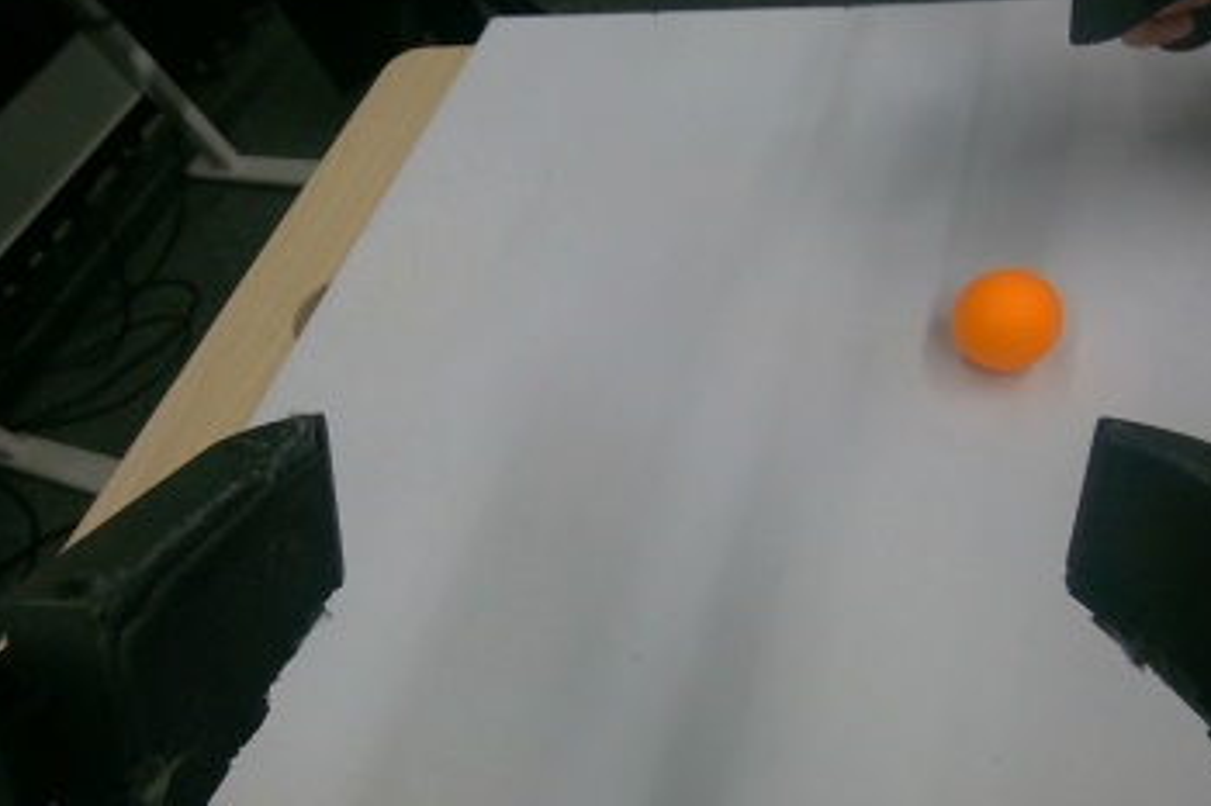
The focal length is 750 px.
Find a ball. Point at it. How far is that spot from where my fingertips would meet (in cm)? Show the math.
Where the fingertips would meet: pixel (700, 440), depth ≈ 11.4 cm
Ball: pixel (1008, 319), depth ≈ 28.5 cm
Forward = object depth − fingertip depth = 28.5 − 11.4 = 17.1 cm
Right of the fingertips ≈ 13.2 cm
Down from the fingertips ≈ -3.5 cm
Distance = √(forward² + right² + down²) = √(17.1² + 13.2² + (-3.5)²) = 21.9 cm
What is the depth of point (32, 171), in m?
1.460
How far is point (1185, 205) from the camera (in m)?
0.328
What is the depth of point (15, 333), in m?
1.684
